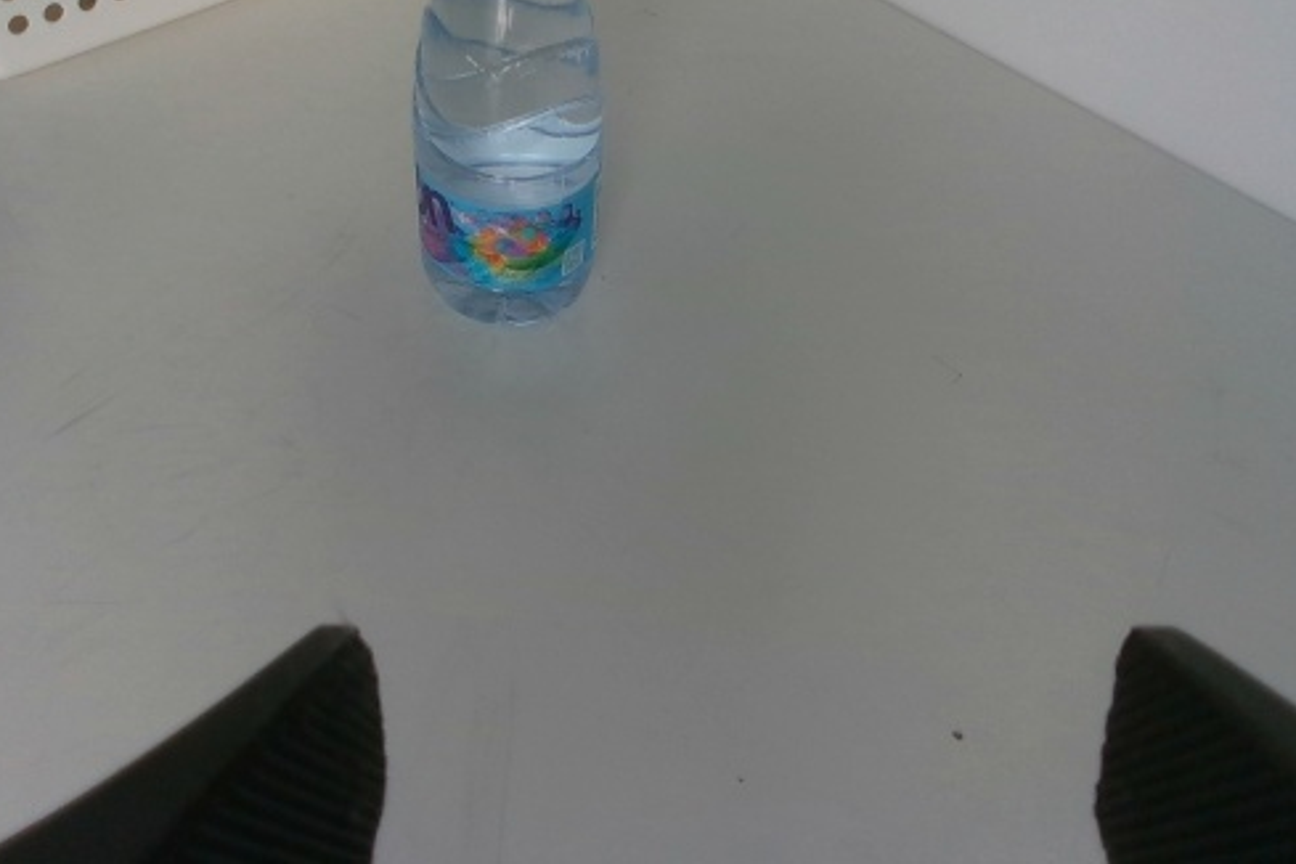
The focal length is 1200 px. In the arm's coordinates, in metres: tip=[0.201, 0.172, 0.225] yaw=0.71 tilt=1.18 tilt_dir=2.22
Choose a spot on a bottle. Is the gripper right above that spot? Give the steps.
Bottle: pixel (507, 152)
Spot straight below the gripper: below the image
Gap right in the image ≈ -0.051 m
Gap up in the image ≈ 0.278 m
Image right, in the arm's axes = (cos(yaw), sin(yaw)) = (cos(0.71), sin(0.71)) = (0.758, 0.652)
Image up, in the arm's axes = (-sin(yaw), cos(yaw)) = (-0.652, 0.758)
Move = gap right × image right + gap up × image up = -0.051 × (0.758, 0.652) + 0.278 × (-0.652, 0.758) = (-0.220, 0.177) m
Goal = tip + move = (0.201, 0.172) + (-0.220, 0.177) = (-0.019, 0.349) m
Distance to move = √((-0.220)² + 0.177²) = 0.282 m
Lined up (within 0.02 m)? 0.282 ≥ 0.02, so no
